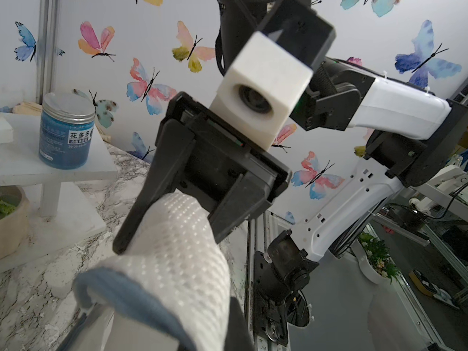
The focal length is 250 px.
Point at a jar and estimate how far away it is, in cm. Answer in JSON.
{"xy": [67, 117], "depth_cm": 31.7}
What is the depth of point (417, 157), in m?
0.364
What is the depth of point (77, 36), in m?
0.674
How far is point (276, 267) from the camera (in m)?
0.487
